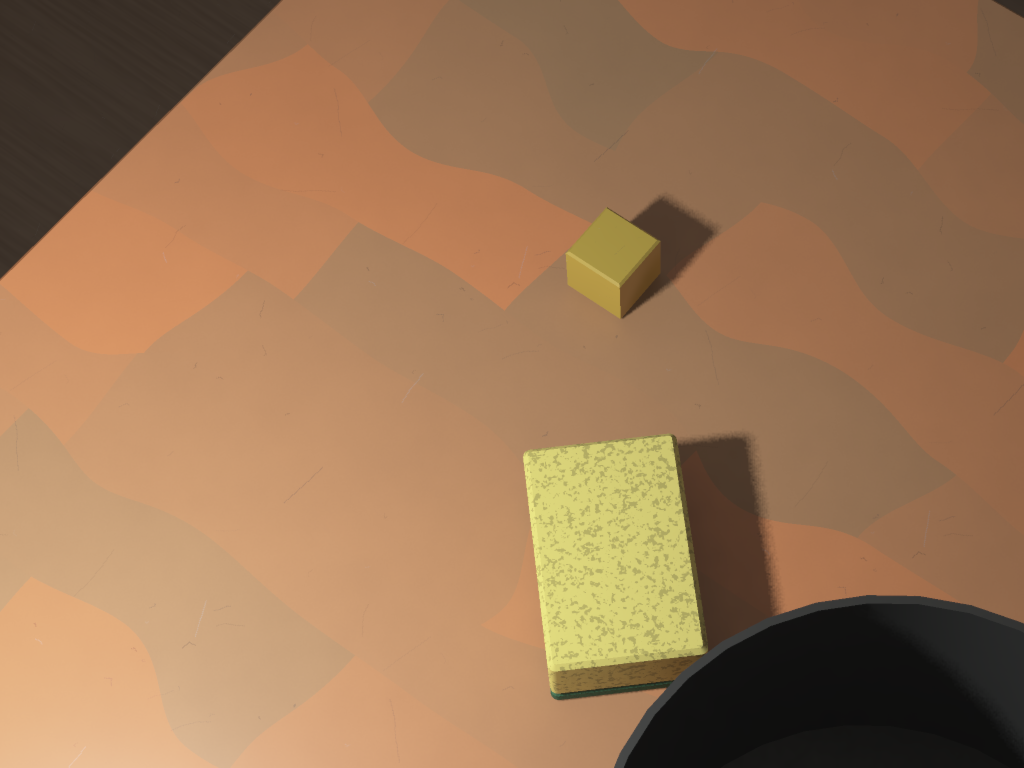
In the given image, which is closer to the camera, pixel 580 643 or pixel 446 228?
pixel 580 643

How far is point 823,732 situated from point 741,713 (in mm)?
55

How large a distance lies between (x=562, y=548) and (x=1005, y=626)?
184mm

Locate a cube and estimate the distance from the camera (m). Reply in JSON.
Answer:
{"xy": [613, 262], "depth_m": 0.974}

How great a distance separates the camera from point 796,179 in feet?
3.35

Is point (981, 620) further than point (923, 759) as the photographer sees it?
No

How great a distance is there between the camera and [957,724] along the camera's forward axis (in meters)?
0.88

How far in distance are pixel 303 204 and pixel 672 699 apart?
0.33 meters

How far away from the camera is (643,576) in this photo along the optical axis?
90.3 cm

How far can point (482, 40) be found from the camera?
106.4cm

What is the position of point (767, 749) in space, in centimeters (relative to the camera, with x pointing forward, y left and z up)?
(89.9, -9.6, -13.7)

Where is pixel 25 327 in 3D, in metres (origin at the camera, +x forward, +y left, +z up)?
(1.007, 0.204, 0.024)

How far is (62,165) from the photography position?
2077 millimetres

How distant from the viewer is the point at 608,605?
898mm

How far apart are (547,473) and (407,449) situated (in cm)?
7.2

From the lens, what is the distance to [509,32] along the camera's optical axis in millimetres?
1065

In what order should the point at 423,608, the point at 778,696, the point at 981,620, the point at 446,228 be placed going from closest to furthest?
the point at 981,620
the point at 778,696
the point at 423,608
the point at 446,228

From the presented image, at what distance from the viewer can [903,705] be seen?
88.1cm
